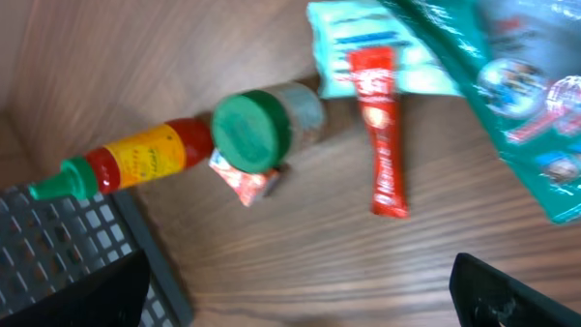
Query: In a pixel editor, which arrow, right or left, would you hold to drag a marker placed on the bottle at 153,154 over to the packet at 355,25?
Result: Right.
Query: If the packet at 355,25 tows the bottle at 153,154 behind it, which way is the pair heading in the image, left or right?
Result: Right.
